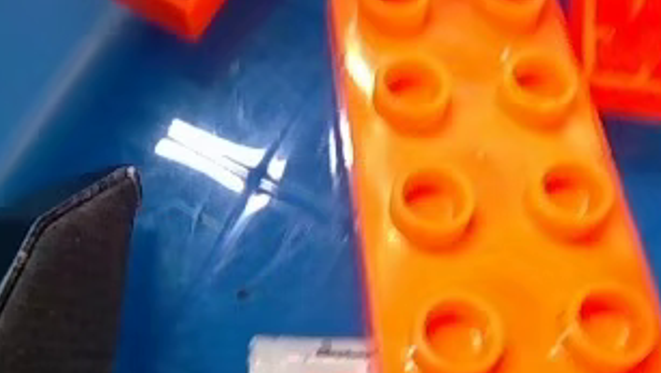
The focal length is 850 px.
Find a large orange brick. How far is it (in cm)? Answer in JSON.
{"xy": [511, 201], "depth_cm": 10.3}
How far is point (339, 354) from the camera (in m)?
0.106
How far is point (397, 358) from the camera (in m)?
0.093
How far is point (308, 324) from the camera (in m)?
0.116
